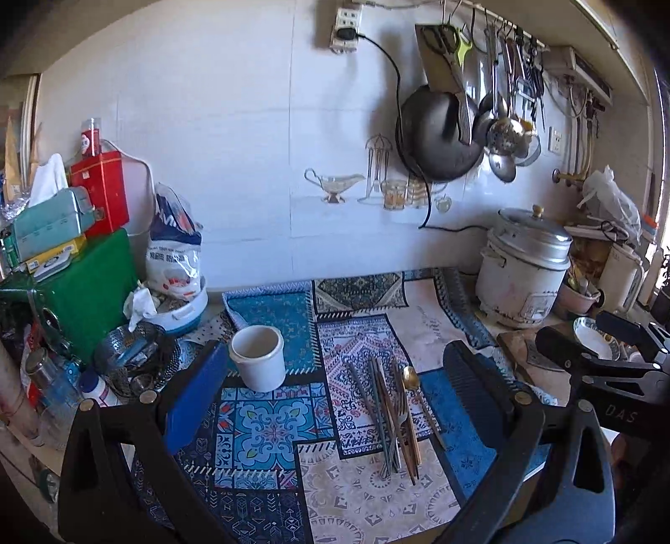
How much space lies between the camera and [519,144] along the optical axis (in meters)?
0.461

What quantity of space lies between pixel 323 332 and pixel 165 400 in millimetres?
500

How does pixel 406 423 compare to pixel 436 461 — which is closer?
pixel 436 461

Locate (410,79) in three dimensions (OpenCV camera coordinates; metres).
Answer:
(0.167, -0.427, 0.443)

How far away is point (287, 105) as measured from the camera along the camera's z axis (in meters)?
0.448

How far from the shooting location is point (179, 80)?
1.207ft

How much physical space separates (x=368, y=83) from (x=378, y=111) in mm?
70

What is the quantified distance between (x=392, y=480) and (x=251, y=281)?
0.535 metres

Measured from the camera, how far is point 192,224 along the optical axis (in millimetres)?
423

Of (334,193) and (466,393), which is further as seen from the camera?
(334,193)

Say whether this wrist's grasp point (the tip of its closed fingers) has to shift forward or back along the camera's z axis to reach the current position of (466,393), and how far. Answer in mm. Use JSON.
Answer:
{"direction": "back", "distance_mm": 44}

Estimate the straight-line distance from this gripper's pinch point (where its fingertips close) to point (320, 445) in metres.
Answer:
0.300

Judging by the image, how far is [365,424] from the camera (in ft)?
1.178

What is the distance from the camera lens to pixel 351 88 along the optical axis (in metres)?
0.446

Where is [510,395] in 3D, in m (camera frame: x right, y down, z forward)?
(0.061, 0.044, 0.066)

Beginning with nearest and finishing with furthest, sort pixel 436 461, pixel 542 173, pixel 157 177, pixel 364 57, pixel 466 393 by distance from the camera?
pixel 466 393, pixel 436 461, pixel 364 57, pixel 157 177, pixel 542 173

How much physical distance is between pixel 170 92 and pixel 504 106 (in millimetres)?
755

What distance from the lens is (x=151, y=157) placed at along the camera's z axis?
0.435 metres

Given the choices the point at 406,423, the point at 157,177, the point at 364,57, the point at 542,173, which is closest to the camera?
the point at 406,423

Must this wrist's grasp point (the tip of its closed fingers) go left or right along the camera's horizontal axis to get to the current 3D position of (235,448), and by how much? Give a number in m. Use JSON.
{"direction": "left", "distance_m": 0.152}

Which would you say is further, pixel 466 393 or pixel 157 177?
pixel 157 177

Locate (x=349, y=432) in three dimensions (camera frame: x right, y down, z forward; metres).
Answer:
(0.021, 0.255, 0.345)

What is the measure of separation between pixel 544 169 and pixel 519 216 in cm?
31.7

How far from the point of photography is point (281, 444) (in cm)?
31.9

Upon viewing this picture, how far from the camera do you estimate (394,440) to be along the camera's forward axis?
12.72 inches

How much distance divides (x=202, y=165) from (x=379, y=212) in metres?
0.419

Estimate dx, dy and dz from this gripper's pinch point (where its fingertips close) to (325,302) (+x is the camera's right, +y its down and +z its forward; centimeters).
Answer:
(-2.5, 4.9, 52.7)
